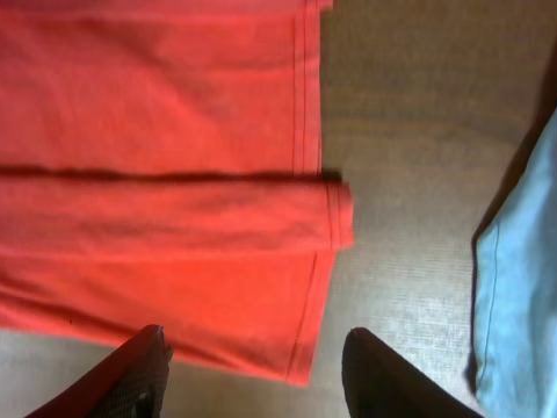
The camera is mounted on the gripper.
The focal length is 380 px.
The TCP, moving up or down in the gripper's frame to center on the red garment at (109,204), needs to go 3.2 cm down.
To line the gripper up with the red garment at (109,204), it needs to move 9.9 cm to the left.
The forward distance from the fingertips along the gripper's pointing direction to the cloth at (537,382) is 10.3 cm.
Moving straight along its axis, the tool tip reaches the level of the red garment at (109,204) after 15.9 cm.
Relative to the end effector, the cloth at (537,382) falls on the right.
